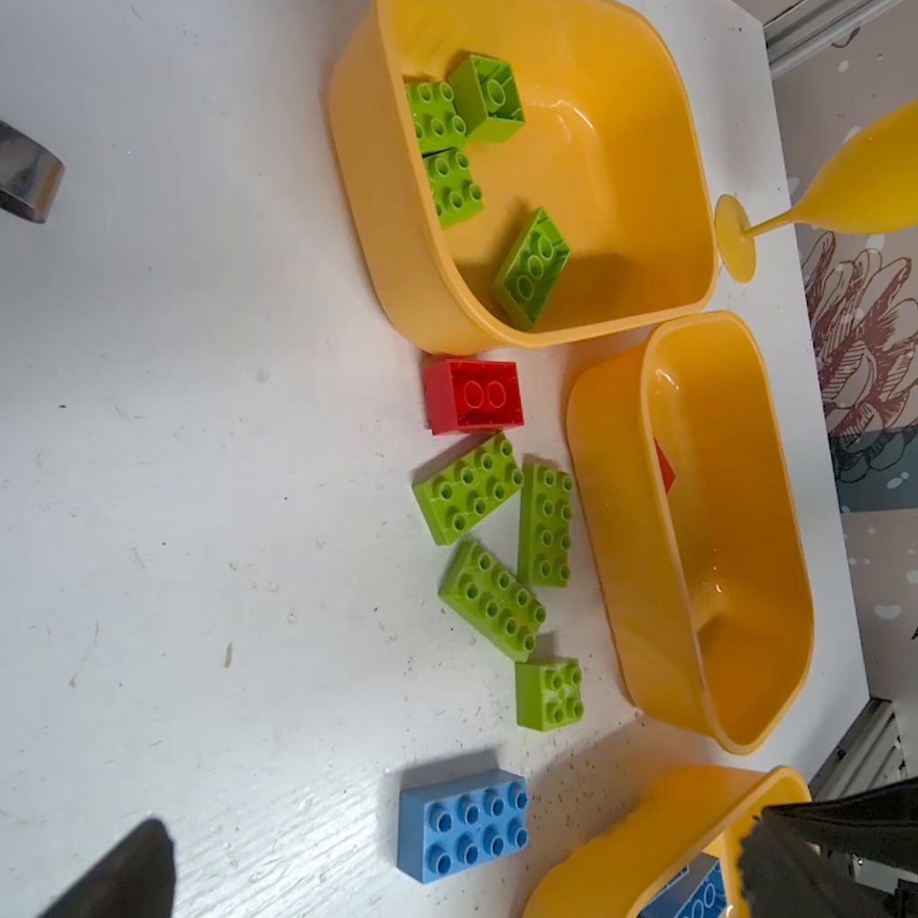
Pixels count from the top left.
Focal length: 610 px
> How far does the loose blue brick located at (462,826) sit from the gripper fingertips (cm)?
20.5 centimeters
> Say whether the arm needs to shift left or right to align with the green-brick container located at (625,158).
right
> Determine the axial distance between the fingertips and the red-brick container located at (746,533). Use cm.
33.2 centimeters
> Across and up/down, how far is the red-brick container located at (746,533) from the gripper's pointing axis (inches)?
right: 8.7 inches; down: 5.4 inches
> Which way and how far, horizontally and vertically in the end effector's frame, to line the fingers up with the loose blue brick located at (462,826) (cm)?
right: 0.5 centimeters; down: 16.2 centimeters
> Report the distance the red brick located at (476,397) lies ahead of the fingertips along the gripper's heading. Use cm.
23.4 centimeters
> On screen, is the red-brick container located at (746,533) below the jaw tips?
no
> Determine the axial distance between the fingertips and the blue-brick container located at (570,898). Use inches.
5.0 inches
